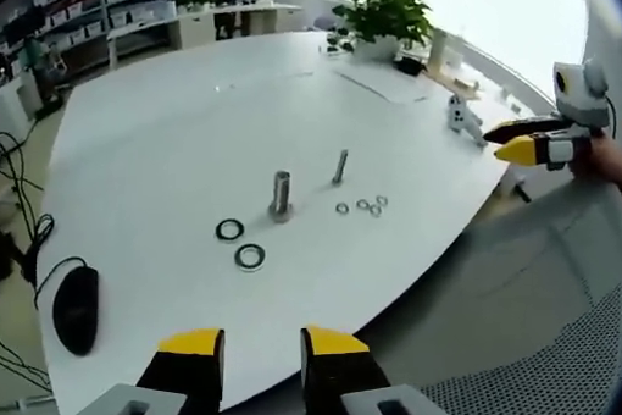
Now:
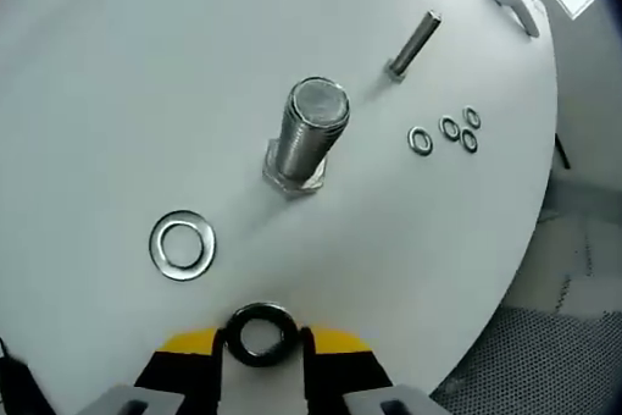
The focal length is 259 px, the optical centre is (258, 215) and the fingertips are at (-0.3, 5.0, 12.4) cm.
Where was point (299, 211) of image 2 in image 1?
[279, 228]
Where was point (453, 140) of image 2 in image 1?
[363, 209]
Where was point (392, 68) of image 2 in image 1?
[333, 180]
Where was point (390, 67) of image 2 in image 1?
[333, 179]
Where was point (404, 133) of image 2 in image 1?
[334, 205]
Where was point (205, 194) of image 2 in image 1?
[239, 213]
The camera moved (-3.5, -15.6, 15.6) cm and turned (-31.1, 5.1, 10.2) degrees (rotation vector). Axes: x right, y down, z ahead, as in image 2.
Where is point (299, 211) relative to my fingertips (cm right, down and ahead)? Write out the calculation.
In image 1: (279, 228)
Lens distortion: small
Without the rotation = (279, 228) rotated by (31.1, -5.1, -10.2) degrees = (245, 74)
Disparity in y = 74 - 211 = -137 px
Pixels from centre = 74 - 215 = -141 px
Depth = (focal length · move down - pixels from centre · move ahead) / disparity = (259 · (-15.6) - (-141) · 15.6) / (-137) = (-4040.4 - (-2199.6)) / (-137) = -1840.8 / (-137) = 13.4 cm
Right of the camera = (x - centre x) · depth / focal length = (299 - 258) · 13.4 / 259 = 2.1 cm
Down from the camera = (y - centre y) · depth / focal length = (211 - 215) · 13.4 / 259 = -0.2 cm
From the fingertips = (right, down, depth) - fingertips = (2.1, -0.2, 13.4) - (-0.3, 5.0, 12.4) = (2.4, -5.2, 1.0) cm
Would the fingertips close on that exact spot? no
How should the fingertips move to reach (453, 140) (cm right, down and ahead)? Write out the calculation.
In image 1: (363, 209)
Lens distortion: too large to triangulate
Depth ≈ 13.6 cm
Right of the camera ≈ 13.4 cm
Down from the camera ≈ -5.2 cm
From the fingertips = (right, down, depth) - fingertips = (13.4, -5.2, 13.6) - (-0.3, 5.0, 12.4) = (13.7, -10.2, 1.2) cm
Would the fingertips close on that exact spot? no
